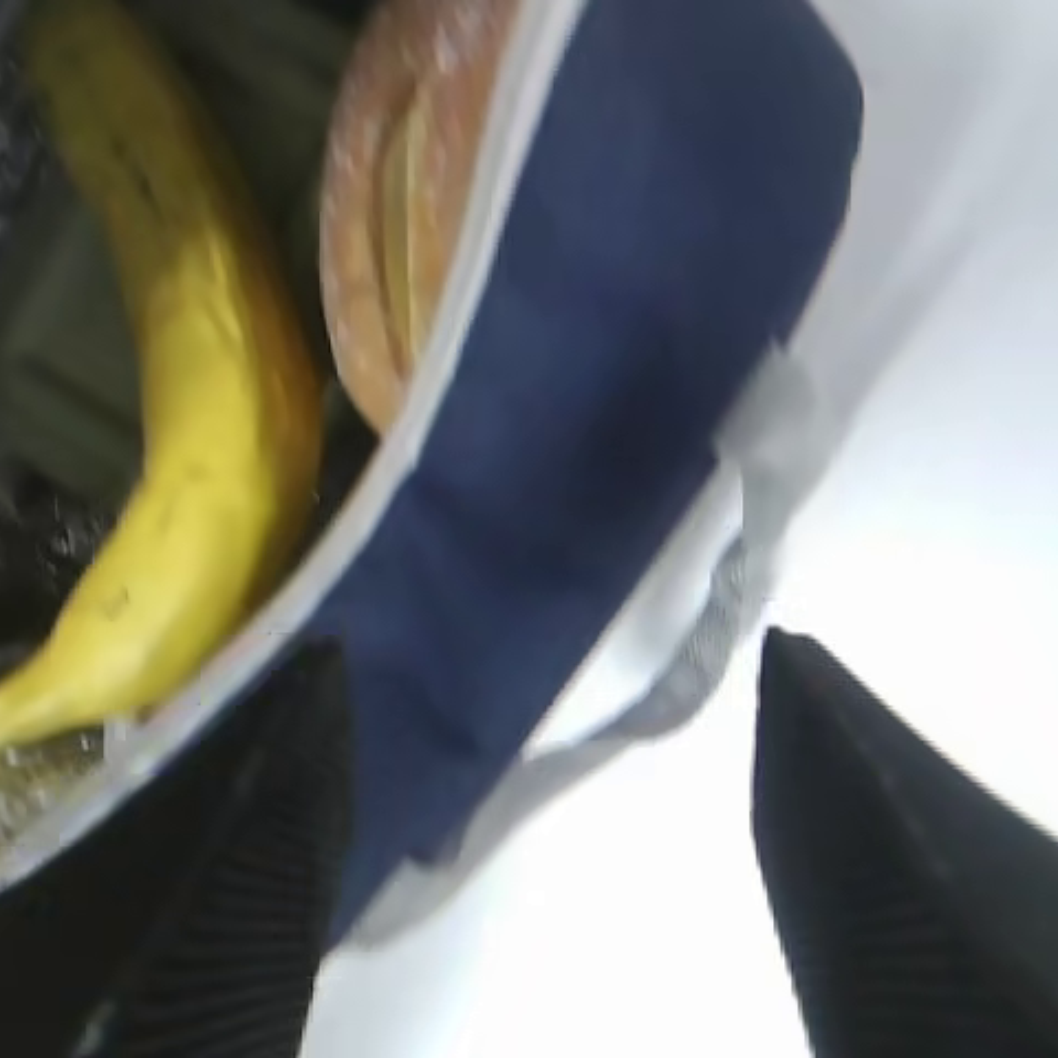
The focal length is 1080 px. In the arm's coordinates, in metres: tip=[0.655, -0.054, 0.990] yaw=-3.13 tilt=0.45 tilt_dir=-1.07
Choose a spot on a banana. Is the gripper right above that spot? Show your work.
Banana: pixel (203, 541)
Where the gripper would land: (686, 553)
Error right in the picture ≈ -0.094 m
Error up in the picture ≈ 0.011 m
Picture right, in the arm's axes = (cos(yaw), sin(yaw)) = (cos(-3.13), sin(-3.13)) = (-1.000, -0.012)
Picture up, in the arm's axes = (-sin(yaw), cos(yaw)) = (0.012, -1.000)
Move = error right · picture right + error up · picture up = -0.094 · (-1.000, -0.012) + 0.011 · (0.012, -1.000) = (0.094, -0.010) m
Target = tip + move = (0.655, -0.054) + (0.094, -0.010) = (0.749, -0.064) m
Distance to move = √(0.094² + (-0.010)²) = 0.095 m
Lined up (within 0.02 m)? 0.095 ≥ 0.02, so no
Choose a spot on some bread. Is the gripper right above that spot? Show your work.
Bread: pixel (417, 82)
Where the gripper would land: (686, 553)
Error right in the picture ≈ -0.045 m
Error up in the picture ≈ 0.104 m
Picture right, in the arm's axes = (cos(yaw), sin(yaw)) = (cos(-3.13), sin(-3.13)) = (-1.000, -0.012)
Picture up, in the arm's axes = (-sin(yaw), cos(yaw)) = (0.012, -1.000)
Move = error right · picture right + error up · picture up = -0.045 · (-1.000, -0.012) + 0.104 · (0.012, -1.000) = (0.046, -0.103) m
Target = tip + move = (0.655, -0.054) + (0.046, -0.103) = (0.701, -0.157) m
Distance to move = √(0.046² + (-0.103)²) = 0.113 m
Lined up (within 0.02 m)? 0.113 ≥ 0.02, so no
